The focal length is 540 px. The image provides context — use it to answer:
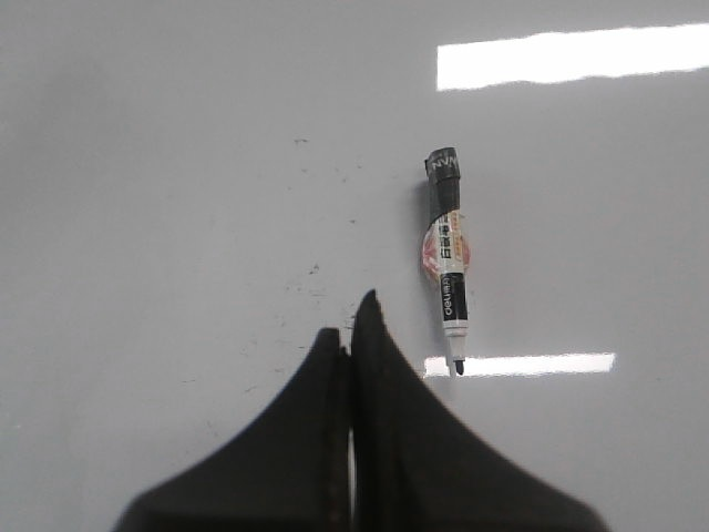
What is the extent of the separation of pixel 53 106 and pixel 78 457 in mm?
249

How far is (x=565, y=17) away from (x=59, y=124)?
0.372 m

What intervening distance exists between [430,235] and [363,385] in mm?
234

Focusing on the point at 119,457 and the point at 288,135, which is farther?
the point at 288,135

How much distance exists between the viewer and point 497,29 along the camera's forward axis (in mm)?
387

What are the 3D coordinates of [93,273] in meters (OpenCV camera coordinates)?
(-0.173, 0.021, 0.361)

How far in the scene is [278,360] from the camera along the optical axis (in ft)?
1.088

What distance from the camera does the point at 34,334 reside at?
0.351 m

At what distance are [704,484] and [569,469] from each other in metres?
0.073

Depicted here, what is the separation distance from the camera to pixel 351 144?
371 millimetres

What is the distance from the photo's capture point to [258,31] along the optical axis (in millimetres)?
406

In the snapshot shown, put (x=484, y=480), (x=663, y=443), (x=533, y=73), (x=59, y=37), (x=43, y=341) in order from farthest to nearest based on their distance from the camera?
(x=59, y=37) > (x=533, y=73) > (x=43, y=341) > (x=663, y=443) > (x=484, y=480)

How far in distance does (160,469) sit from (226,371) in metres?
0.065

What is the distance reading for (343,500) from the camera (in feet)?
0.231

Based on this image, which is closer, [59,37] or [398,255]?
[398,255]

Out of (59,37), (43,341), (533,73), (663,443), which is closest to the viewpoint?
(663,443)

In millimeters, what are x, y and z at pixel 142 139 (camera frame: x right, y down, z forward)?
(-152, -73, 389)

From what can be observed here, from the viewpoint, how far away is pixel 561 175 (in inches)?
13.88

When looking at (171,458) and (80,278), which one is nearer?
(171,458)

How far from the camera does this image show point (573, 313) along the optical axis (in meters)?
0.329

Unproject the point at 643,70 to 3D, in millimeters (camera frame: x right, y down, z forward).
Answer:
(194, -115, 369)

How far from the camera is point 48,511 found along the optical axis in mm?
315

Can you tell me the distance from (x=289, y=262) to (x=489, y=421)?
0.154 metres
